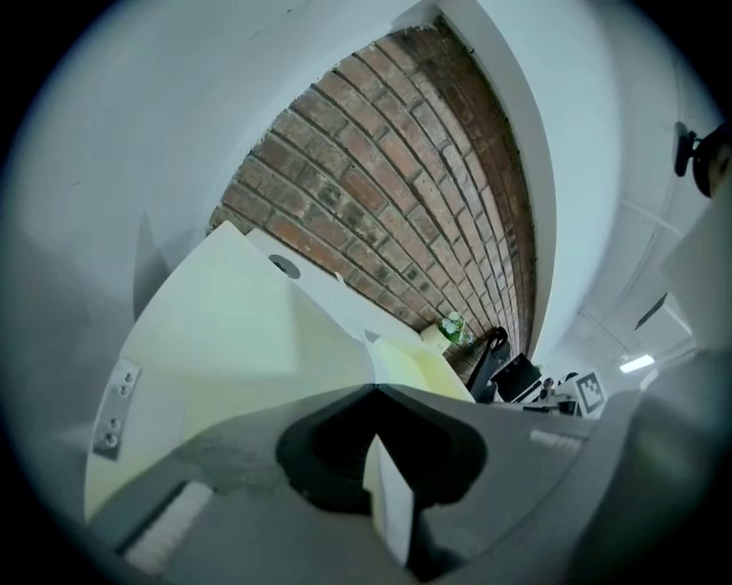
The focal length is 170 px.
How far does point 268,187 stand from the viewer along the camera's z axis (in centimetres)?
28.2

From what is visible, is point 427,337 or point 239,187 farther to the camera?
point 427,337

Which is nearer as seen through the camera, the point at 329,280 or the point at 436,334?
the point at 329,280

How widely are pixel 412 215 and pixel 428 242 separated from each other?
3.93 inches

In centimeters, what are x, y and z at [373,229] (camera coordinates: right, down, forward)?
(0.8, -16.2, 40.1)

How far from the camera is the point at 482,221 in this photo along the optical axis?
47.8 centimetres

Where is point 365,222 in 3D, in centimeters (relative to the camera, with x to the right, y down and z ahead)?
(-1.1, -17.3, 38.5)

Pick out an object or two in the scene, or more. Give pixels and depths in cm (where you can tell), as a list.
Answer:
- brick wall [379,171]: 32.8 cm
- white table [325,291]: 35.8 cm
- pale yellow folder [229,330]

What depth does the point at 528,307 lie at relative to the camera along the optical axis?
3.310 ft

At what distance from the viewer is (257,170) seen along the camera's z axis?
0.257 m

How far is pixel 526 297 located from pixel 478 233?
79.5 cm

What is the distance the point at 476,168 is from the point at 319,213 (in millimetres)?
442

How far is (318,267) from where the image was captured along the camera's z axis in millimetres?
414

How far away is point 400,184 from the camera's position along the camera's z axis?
355mm

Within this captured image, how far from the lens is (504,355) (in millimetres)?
972

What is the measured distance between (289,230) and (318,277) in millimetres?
122

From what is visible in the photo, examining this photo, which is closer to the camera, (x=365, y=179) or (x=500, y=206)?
(x=365, y=179)

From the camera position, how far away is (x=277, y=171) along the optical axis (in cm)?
27.1
